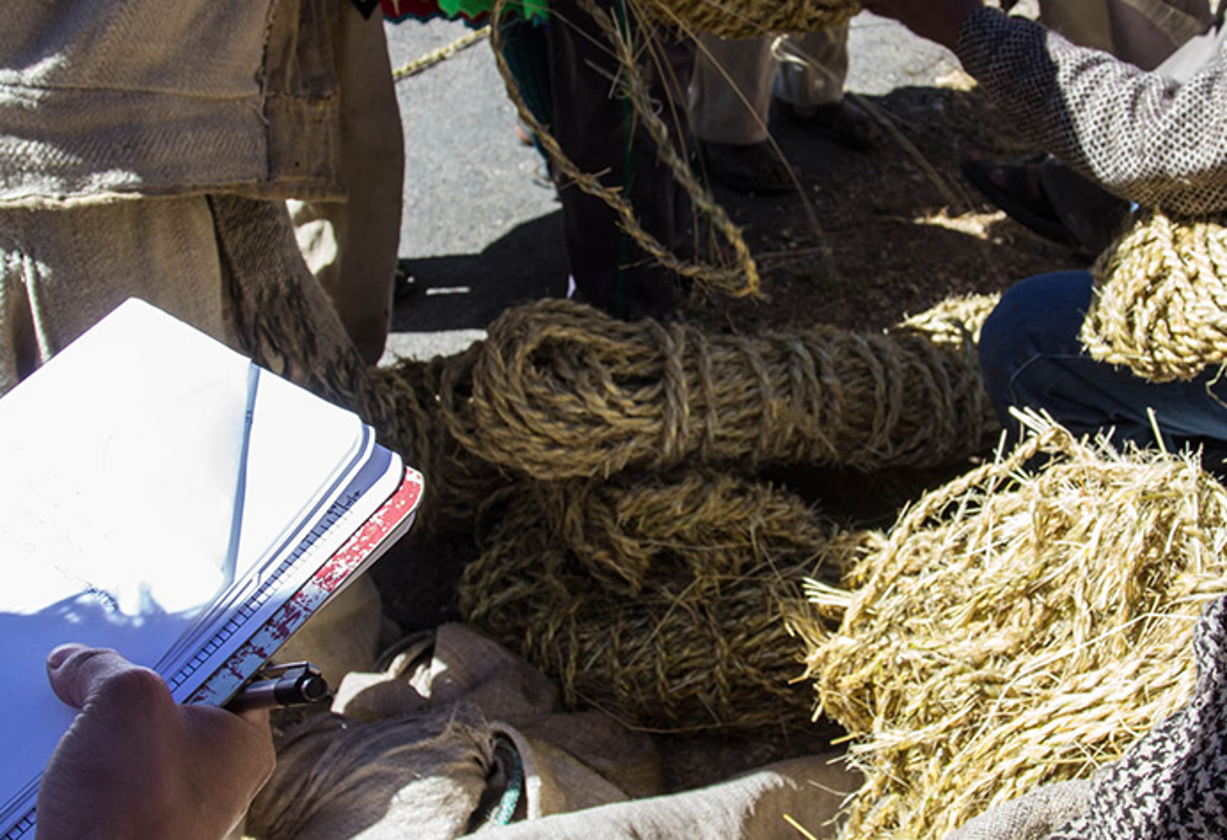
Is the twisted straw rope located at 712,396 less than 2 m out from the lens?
Yes.
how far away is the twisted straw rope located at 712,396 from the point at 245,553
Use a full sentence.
The direct distance between the point at 245,553 and the twisted straw rope located at 712,396 works out to 0.63 m.
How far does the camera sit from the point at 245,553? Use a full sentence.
From the lens, the point at 245,553 is about 1.25 m away.
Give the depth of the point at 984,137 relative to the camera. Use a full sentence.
The estimated depth of the point at 984,137 from the camera is 2.56 m.
